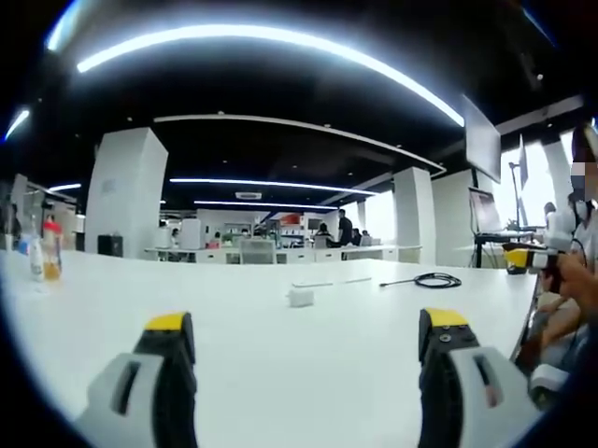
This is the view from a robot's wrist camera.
- spatial distance the surface at <148, 235> to the surface at <211, 332> (feet): 10.2
- spatial distance the surface at <326, 263> to the surface at <290, 172> (feet): 12.6
- spatial distance the surface at <169, 319> to the surface at <322, 292> (feet): 1.6
